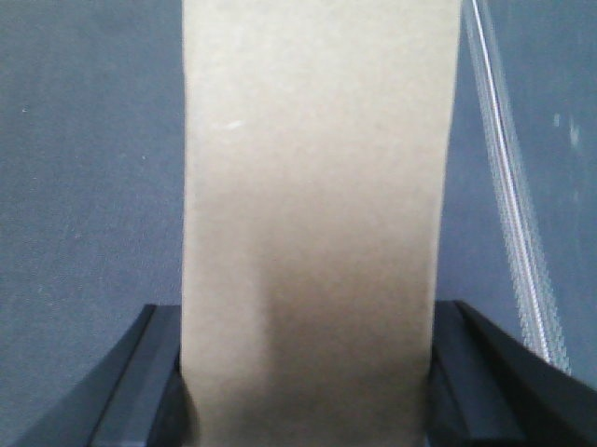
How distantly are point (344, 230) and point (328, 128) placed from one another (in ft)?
0.06

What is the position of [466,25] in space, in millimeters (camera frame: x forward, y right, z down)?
(505, 183, -199)

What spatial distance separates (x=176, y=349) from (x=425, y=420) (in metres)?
0.05

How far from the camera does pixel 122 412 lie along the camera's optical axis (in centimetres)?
7.0

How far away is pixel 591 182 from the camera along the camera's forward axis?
0.41 m

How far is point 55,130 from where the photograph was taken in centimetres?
43.4

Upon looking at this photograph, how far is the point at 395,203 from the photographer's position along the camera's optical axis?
0.260 ft

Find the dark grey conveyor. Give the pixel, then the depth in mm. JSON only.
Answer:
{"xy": [84, 167], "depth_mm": 414}

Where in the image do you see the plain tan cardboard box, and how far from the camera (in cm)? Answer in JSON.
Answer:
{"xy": [312, 204], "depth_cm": 7.9}

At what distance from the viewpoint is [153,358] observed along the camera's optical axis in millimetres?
84

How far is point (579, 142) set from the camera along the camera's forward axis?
0.43 m

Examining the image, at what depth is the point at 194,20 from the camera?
0.08 m

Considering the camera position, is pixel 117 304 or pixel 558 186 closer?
pixel 117 304

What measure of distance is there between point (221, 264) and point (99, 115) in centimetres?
41.5

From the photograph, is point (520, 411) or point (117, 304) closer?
point (520, 411)

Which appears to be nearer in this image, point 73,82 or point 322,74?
point 322,74

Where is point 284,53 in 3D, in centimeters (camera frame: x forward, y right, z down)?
(7.6, -0.2, -2.6)

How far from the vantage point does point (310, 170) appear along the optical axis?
7.8 cm

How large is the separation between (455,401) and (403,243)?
1.03 inches
